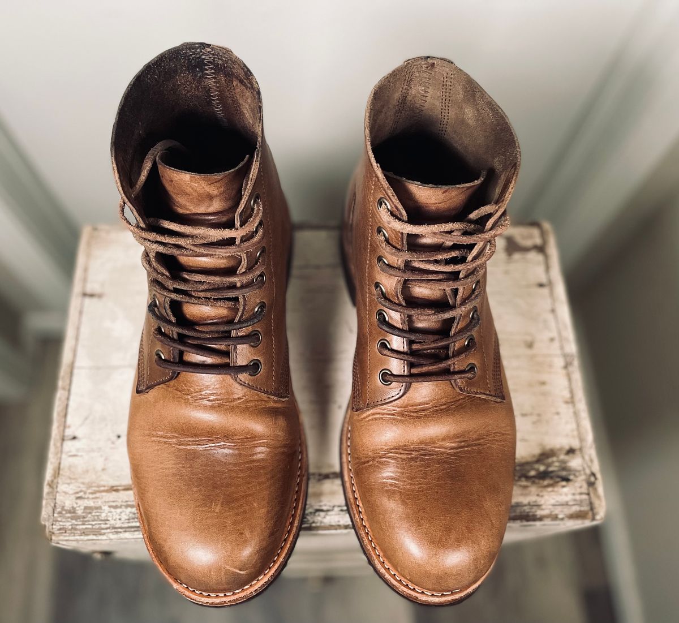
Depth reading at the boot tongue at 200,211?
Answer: 409 millimetres
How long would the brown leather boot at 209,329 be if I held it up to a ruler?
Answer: 328 millimetres
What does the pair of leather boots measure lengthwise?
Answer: 329 millimetres
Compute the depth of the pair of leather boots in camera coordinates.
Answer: 429 millimetres
